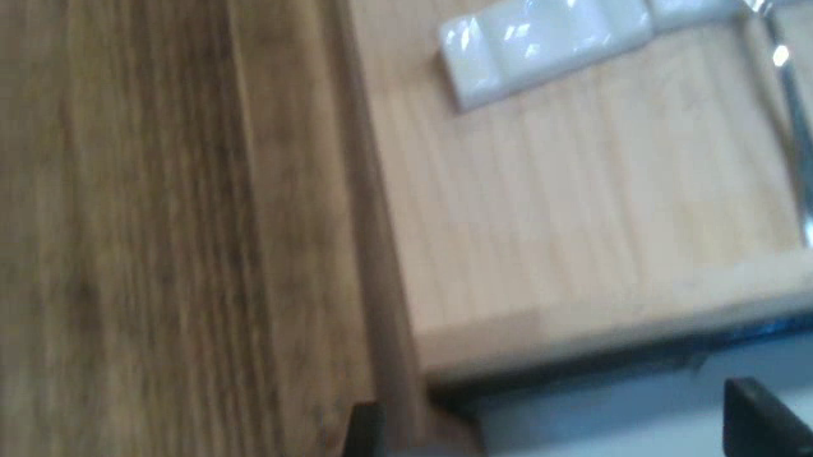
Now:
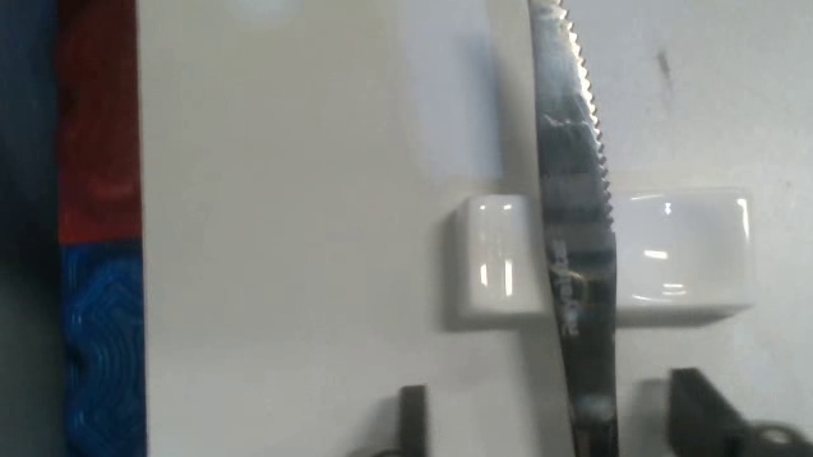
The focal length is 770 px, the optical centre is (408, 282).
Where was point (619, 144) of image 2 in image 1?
out of view
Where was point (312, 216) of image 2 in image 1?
out of view
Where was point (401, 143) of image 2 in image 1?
out of view
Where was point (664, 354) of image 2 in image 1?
out of view
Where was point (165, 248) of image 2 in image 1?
out of view
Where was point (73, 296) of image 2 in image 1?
out of view
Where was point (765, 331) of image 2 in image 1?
out of view
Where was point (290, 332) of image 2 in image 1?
out of view
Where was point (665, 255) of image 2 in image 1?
out of view
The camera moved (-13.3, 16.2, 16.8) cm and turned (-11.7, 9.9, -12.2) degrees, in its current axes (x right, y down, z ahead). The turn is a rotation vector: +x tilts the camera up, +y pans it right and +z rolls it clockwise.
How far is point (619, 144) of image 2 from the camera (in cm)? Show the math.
Same point in image 1: out of view, so can't triangulate
Depth ~ 21.7 cm
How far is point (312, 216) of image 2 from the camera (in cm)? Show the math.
Same point in image 1: out of view, so can't triangulate
Depth ~ 21.8 cm
